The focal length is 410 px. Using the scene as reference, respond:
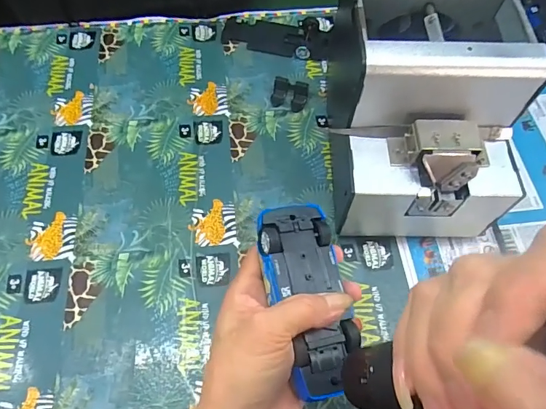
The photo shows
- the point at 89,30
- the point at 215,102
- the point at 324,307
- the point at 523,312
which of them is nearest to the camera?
the point at 523,312

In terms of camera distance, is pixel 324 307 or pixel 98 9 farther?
pixel 98 9

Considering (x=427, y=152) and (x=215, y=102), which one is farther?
(x=215, y=102)

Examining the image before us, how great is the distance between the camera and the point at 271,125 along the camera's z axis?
0.418 metres

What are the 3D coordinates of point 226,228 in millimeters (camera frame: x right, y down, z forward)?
(-42, 22, 363)

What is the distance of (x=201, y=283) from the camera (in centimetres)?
34.0

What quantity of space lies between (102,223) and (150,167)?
2.73 inches

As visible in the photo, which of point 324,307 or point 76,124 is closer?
point 324,307

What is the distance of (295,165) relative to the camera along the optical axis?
0.396 meters

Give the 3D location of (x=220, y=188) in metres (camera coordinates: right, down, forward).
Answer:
(-0.050, -0.015, 0.383)

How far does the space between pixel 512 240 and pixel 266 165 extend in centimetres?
23.3

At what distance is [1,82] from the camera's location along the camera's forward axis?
0.437 metres

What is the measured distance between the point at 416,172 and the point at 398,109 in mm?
49

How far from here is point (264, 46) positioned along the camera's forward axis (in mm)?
472

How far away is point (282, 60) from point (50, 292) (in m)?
0.333

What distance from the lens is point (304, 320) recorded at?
249 millimetres

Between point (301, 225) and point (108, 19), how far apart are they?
37.7 centimetres

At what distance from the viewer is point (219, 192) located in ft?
1.250

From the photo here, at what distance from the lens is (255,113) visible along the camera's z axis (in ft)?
1.397

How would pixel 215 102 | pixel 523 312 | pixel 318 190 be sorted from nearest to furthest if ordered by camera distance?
pixel 523 312 < pixel 318 190 < pixel 215 102

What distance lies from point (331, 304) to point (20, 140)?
34.7cm

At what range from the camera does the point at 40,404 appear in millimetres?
297

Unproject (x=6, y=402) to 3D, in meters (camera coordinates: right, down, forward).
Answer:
(-0.194, 0.145, 0.296)
